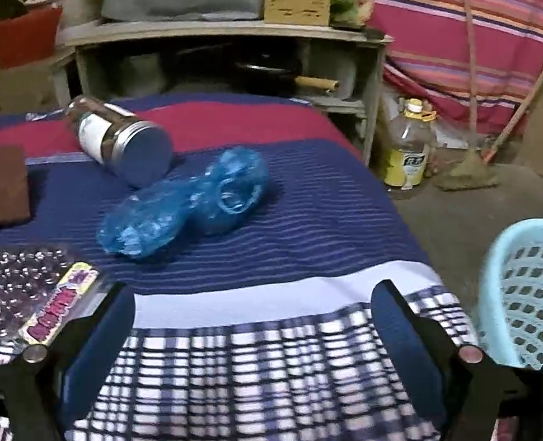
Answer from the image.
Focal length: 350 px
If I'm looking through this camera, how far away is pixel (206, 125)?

368mm

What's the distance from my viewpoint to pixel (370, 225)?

256mm

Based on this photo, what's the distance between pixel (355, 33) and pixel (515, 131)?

1127mm

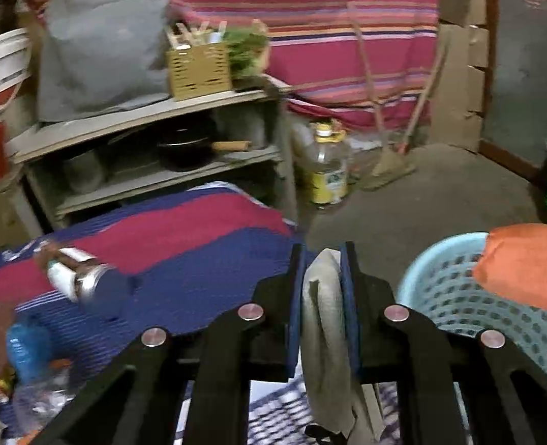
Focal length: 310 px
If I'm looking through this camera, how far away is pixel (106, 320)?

299mm

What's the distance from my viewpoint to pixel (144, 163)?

919mm

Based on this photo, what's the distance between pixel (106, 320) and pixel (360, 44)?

1348mm

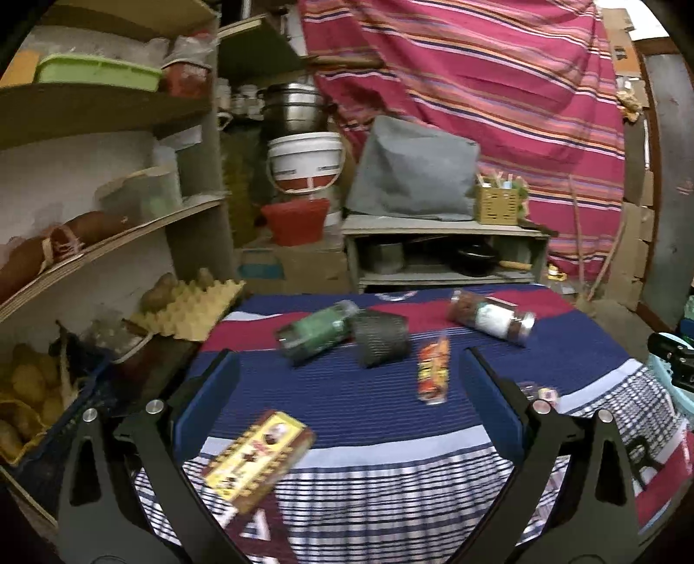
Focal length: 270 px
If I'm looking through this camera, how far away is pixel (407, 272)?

998mm

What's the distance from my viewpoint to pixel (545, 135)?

942mm

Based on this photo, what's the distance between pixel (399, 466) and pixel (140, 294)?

811mm

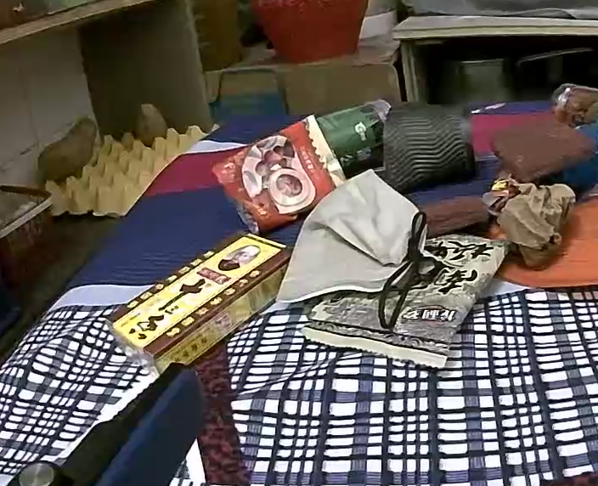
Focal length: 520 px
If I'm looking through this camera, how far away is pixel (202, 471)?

222mm

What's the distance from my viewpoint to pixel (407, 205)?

303mm

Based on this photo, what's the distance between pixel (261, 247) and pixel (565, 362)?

206mm

